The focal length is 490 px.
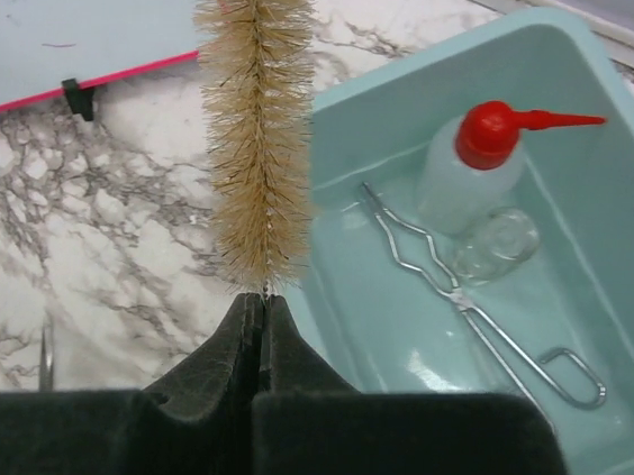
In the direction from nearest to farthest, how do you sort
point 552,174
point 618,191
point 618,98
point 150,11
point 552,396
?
1. point 618,98
2. point 618,191
3. point 552,174
4. point 552,396
5. point 150,11

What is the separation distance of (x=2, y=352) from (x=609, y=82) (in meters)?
0.501

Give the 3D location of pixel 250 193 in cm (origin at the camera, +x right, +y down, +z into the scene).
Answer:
(-1.7, -1.1, 12.2)

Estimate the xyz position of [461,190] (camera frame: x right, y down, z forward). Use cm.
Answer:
(9.1, -3.0, 31.6)

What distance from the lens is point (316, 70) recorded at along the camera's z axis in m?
0.454

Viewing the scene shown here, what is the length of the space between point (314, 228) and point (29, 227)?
0.891 feet

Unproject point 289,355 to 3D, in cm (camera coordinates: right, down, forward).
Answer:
(-0.5, 2.3, 9.3)

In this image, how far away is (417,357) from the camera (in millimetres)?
382

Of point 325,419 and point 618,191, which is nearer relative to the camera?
point 325,419

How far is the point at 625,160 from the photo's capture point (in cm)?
28.0

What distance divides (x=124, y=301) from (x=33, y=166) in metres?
0.170

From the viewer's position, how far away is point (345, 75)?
17.73 inches

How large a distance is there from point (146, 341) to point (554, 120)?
0.343 metres

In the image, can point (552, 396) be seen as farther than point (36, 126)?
No

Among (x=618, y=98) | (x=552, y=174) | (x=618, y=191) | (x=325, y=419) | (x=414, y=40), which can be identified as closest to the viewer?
(x=325, y=419)

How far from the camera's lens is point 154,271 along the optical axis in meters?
0.423

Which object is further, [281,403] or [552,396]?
[552,396]

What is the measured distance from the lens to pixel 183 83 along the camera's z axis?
0.463 metres

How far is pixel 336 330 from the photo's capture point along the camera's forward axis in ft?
1.290

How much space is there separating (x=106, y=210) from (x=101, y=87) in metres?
0.129

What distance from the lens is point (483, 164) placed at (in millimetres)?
293

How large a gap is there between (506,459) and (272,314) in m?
0.090

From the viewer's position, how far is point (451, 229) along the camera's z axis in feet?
1.266
